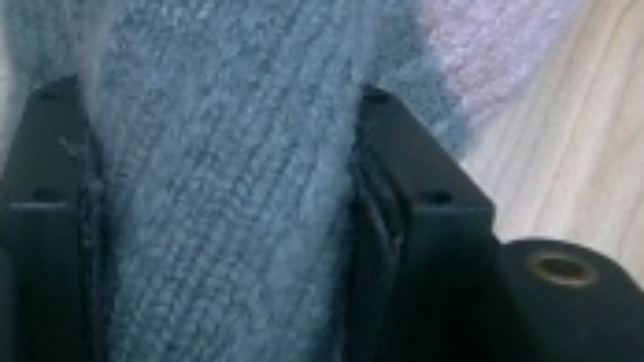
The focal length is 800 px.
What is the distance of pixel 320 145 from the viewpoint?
0.083 meters

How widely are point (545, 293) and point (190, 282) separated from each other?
0.032 meters

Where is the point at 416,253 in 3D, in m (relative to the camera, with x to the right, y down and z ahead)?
(0.008, 0.007, 0.079)

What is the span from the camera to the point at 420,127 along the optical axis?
0.093m

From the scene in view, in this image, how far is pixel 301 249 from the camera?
3.23 inches

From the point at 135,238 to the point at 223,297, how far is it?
0.011 m

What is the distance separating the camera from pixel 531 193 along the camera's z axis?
0.577 feet

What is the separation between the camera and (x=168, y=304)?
0.259 ft

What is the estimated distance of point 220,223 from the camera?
0.260 feet

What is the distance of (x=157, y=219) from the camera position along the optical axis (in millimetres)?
80

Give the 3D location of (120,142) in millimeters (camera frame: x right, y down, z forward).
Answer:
(-21, -4, 81)

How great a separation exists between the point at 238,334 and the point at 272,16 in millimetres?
32

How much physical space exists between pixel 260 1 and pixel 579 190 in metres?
0.116

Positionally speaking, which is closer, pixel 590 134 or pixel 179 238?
pixel 179 238

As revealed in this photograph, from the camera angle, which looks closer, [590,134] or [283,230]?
[283,230]

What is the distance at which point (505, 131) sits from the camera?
0.581 feet

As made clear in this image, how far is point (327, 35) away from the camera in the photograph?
0.083 metres

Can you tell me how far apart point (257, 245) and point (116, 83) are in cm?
2.2

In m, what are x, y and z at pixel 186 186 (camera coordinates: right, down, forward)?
(-0.014, 0.001, 0.079)

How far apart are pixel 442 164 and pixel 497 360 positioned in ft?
0.074

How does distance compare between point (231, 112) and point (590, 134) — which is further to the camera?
point (590, 134)
